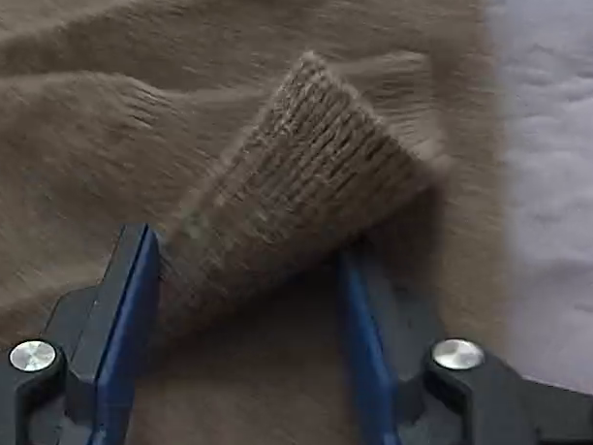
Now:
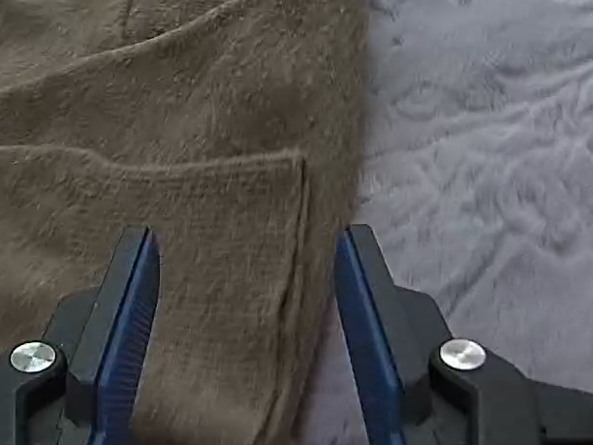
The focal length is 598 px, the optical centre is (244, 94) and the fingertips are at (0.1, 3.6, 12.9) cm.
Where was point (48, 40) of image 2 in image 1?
out of view
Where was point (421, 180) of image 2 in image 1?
[559, 145]
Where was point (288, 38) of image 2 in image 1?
out of view
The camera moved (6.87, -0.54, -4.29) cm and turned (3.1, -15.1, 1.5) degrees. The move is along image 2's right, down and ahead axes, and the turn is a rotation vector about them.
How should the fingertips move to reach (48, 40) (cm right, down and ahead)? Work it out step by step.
Same point in image 1: out of view, so can't triangulate
Estimated depth ≈ 24.0 cm
Right of the camera ≈ -8.2 cm
Down from the camera ≈ -2.3 cm
Offset = (right, down, depth) - fingertips = (-8.2, -2.3, 24.0) - (0.1, 3.6, 12.9) = (-8.3, -5.9, 11.1) cm
Between the fingers? no
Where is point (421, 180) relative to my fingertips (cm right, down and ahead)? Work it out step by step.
Same point in image 1: (559, 145)
Lens distortion: too large to triangulate
Estimated depth ≈ 15.4 cm
Right of the camera ≈ 4.7 cm
Down from the camera ≈ 2.3 cm
Offset = (right, down, depth) - fingertips = (4.7, 2.3, 15.4) - (0.1, 3.6, 12.9) = (4.6, -1.3, 2.5) cm
Between the fingers? no
